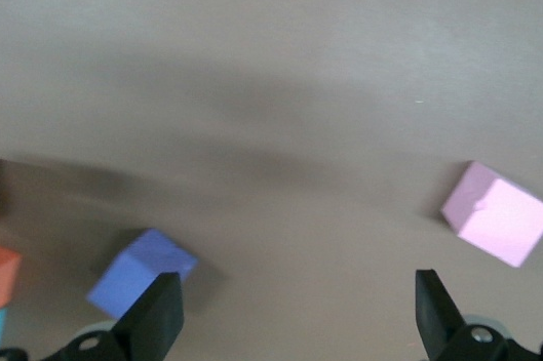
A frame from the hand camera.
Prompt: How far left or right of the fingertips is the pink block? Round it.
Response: Compared with the fingertips, the pink block sits off to the side by 15 cm to the right.

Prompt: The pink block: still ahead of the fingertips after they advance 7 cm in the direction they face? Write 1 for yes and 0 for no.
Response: 1

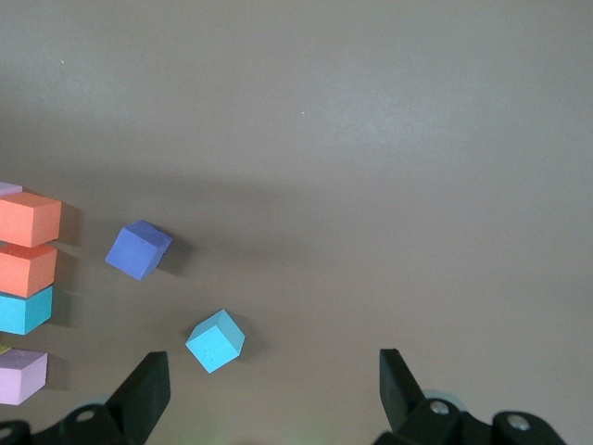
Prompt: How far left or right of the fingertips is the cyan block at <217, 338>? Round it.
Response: Compared with the fingertips, the cyan block at <217, 338> sits off to the side by 11 cm to the left.

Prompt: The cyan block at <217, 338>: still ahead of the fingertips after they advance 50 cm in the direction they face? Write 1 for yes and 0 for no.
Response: 0

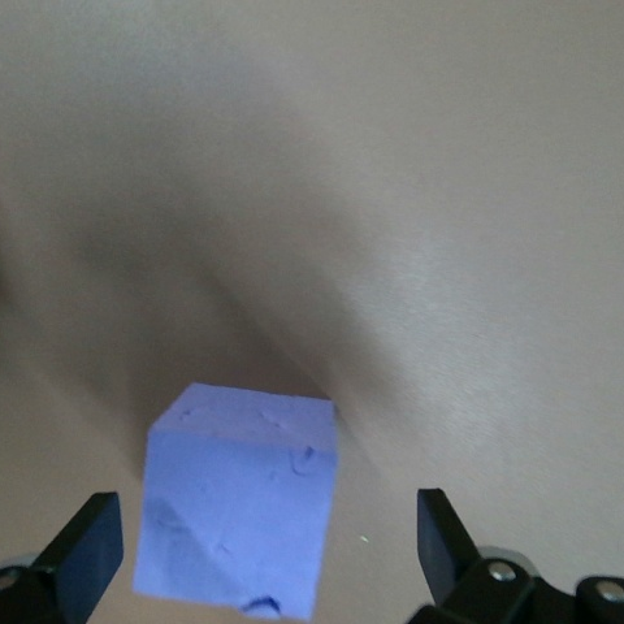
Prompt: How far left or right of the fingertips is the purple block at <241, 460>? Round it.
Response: Compared with the fingertips, the purple block sits off to the side by 1 cm to the left.

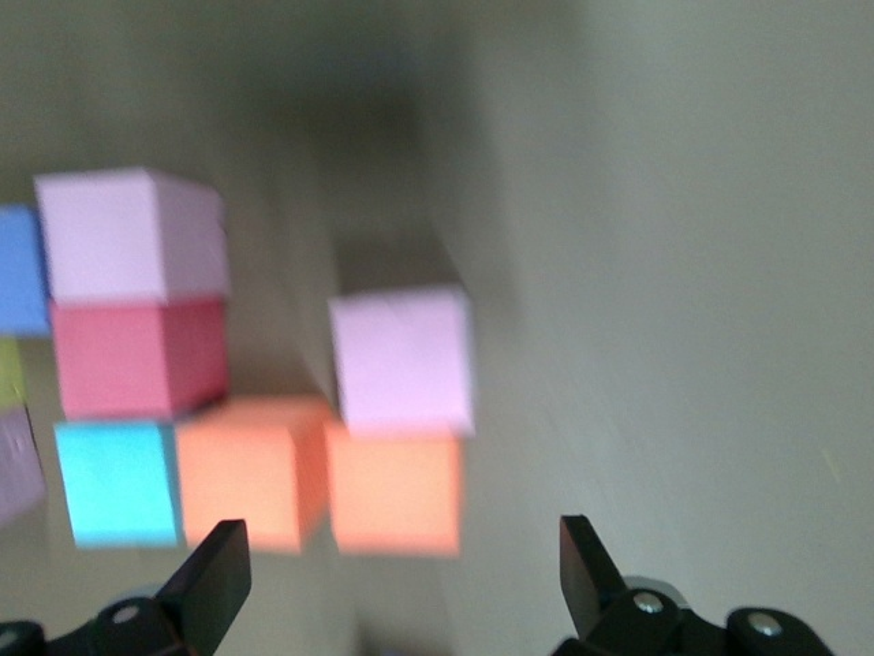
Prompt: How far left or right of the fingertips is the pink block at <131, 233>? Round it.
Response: Compared with the fingertips, the pink block at <131, 233> sits off to the side by 14 cm to the left.

